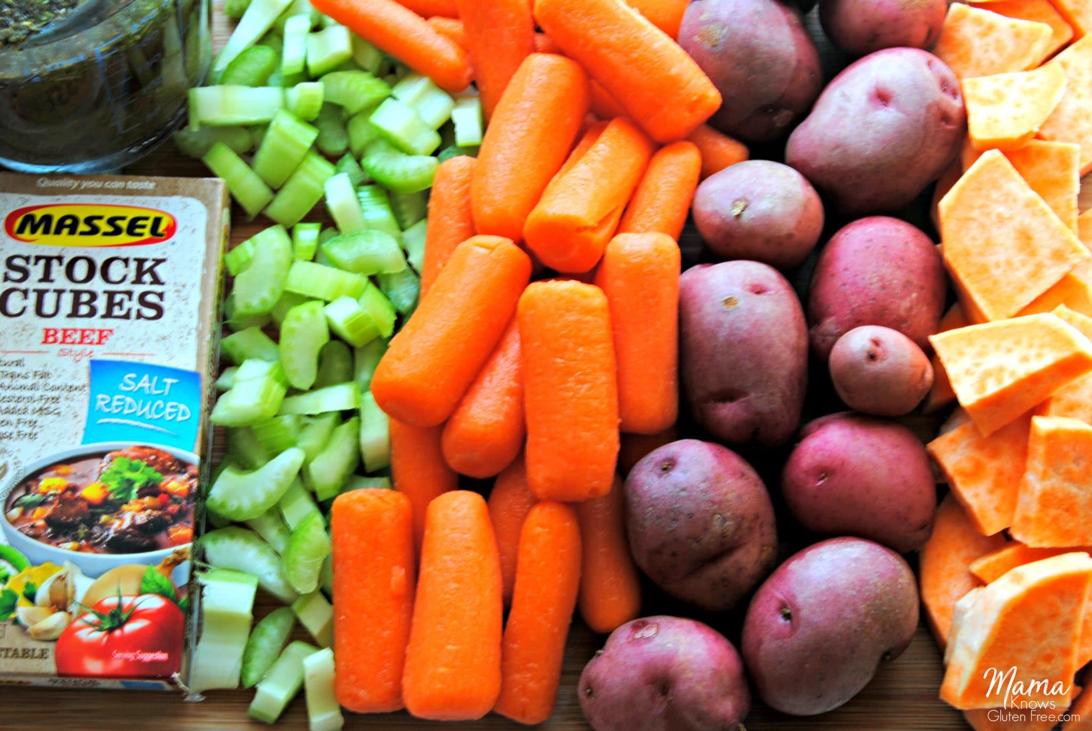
Q1. depth of the red potato at [828, 625]
Options: 109 cm | 32 cm | 17 cm | 59 cm
A1. 32 cm

Q2. Is the celery piece at [222, 628] nearer than 80 cm to the camera or not?
Options: No | Yes
A2. Yes

Q3. Tell me the distance between the camera and the baby carrot at [454, 614].
Options: 17 cm | 8 cm | 33 cm
A3. 33 cm

Q4. The point at [386, 613] is how far from the camera?
Options: 21 cm | 34 cm | 55 cm
A4. 34 cm

